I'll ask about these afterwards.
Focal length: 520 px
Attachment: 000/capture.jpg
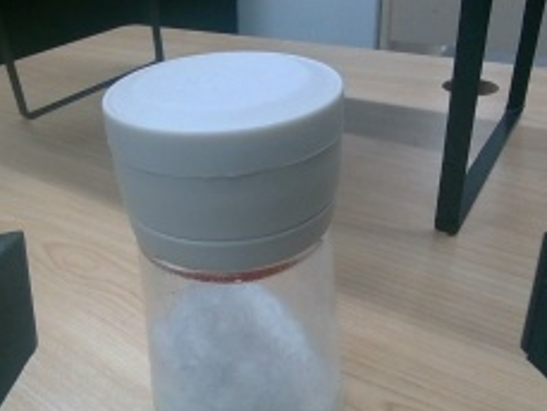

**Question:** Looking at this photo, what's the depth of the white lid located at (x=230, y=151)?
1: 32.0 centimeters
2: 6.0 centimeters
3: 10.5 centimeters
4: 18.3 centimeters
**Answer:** 3

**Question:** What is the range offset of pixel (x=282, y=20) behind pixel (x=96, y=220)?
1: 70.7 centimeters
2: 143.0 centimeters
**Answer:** 2

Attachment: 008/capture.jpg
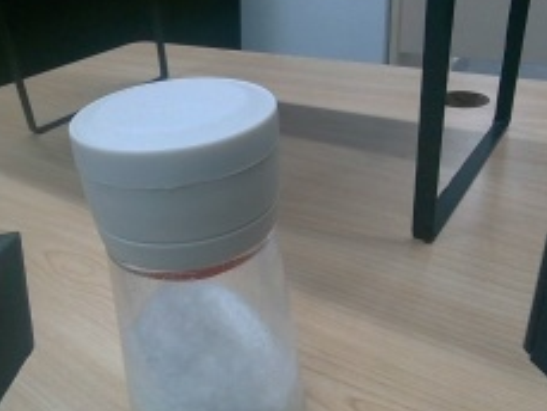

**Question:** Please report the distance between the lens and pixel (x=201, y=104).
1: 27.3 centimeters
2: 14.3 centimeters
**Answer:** 2

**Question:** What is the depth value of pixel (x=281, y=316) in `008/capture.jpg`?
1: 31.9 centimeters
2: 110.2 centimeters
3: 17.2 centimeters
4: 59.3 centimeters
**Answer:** 3

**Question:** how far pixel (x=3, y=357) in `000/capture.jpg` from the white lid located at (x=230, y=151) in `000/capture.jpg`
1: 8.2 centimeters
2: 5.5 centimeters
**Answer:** 2

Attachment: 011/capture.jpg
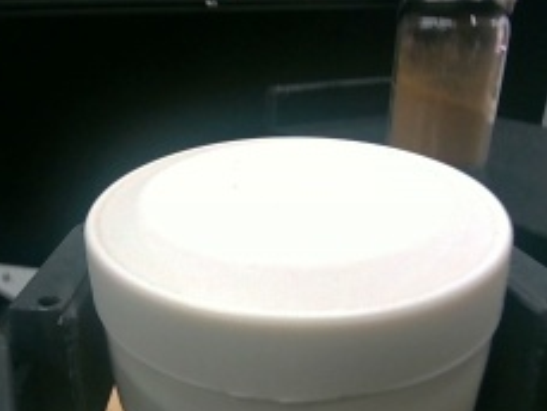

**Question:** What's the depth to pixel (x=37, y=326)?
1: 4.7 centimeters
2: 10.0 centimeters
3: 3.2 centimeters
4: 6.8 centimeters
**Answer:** 4

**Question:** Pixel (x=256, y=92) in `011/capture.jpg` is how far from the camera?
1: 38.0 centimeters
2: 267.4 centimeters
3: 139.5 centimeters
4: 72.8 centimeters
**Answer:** 3

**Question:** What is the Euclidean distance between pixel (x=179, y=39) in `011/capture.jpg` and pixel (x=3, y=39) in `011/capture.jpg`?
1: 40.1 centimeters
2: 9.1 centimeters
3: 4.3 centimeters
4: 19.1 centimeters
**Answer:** 1

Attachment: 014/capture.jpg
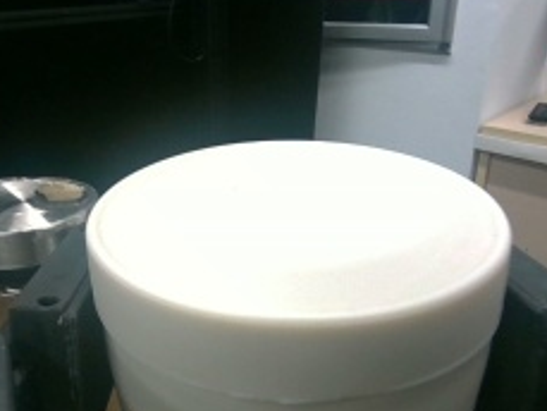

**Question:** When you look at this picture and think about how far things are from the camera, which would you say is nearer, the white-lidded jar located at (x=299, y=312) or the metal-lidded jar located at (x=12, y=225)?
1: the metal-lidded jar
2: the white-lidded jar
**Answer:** 2

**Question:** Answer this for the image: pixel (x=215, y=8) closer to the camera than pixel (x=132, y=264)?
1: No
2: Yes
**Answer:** 1

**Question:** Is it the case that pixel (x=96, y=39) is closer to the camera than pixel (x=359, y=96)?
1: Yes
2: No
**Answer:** 1

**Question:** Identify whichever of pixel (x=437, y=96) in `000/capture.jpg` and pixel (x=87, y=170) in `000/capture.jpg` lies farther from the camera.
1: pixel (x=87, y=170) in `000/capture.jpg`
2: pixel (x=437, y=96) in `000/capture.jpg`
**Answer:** 2

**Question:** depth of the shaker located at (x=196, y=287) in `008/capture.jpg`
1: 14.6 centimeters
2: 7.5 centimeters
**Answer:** 1

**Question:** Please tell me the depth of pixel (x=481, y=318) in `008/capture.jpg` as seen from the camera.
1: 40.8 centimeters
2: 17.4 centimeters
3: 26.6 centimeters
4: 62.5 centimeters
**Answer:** 3

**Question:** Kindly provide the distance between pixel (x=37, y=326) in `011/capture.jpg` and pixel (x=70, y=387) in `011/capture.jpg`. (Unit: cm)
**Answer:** 1.0 centimeters

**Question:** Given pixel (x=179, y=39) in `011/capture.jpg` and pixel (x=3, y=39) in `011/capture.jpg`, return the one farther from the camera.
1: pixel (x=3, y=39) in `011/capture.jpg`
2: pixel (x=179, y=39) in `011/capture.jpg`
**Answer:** 2

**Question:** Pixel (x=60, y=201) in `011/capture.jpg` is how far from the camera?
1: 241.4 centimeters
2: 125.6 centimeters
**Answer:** 2

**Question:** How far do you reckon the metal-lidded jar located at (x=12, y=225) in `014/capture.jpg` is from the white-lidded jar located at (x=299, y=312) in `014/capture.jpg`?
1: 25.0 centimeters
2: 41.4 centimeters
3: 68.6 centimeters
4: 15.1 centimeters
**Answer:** 4

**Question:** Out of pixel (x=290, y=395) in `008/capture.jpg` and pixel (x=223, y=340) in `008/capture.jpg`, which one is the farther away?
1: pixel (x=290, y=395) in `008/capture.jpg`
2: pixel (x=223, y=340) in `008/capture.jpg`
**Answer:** 1

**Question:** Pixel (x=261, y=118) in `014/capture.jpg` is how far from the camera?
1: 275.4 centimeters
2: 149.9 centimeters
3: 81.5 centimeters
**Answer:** 2

